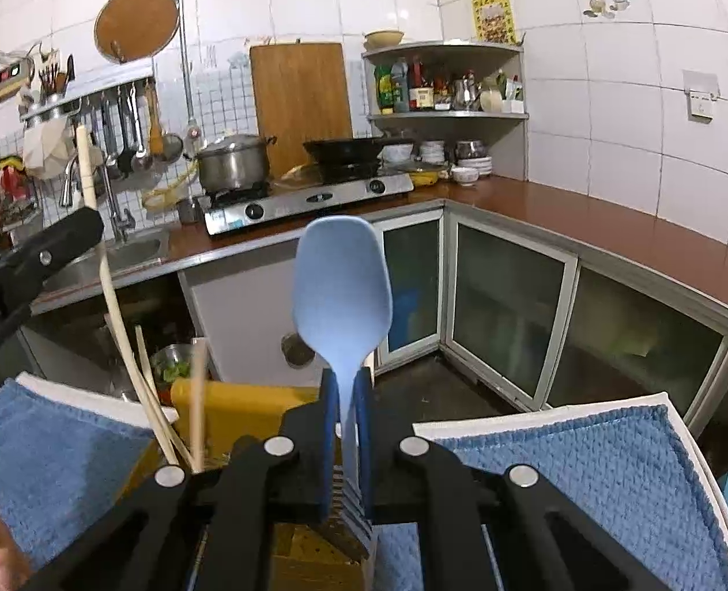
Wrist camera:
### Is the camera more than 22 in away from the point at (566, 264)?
yes

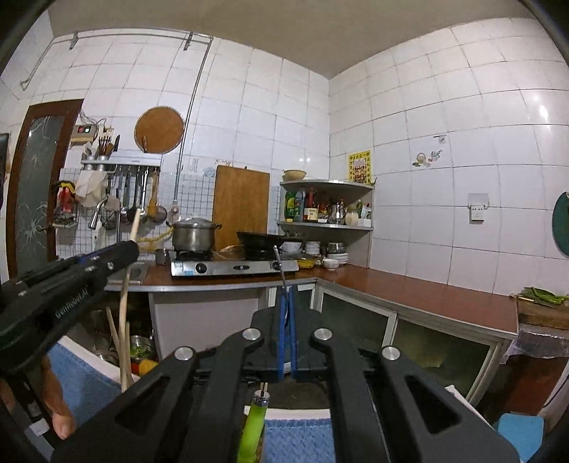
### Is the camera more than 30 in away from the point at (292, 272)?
yes

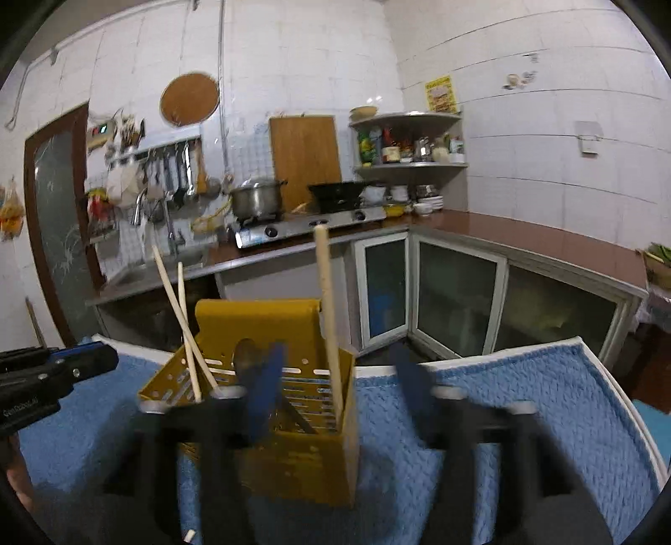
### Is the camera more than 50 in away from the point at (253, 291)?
no

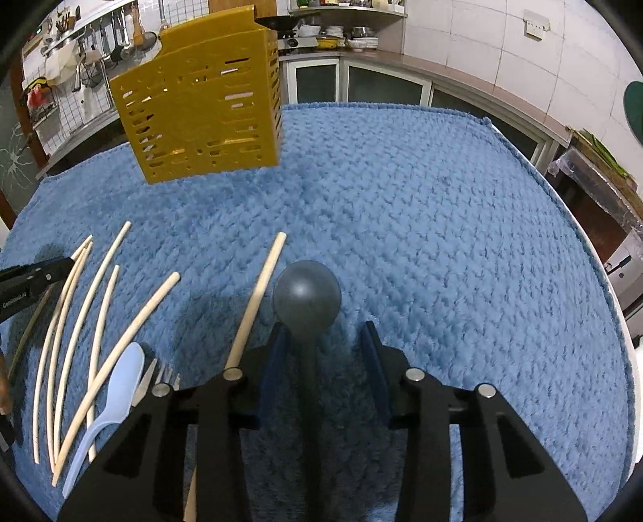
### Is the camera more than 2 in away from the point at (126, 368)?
yes

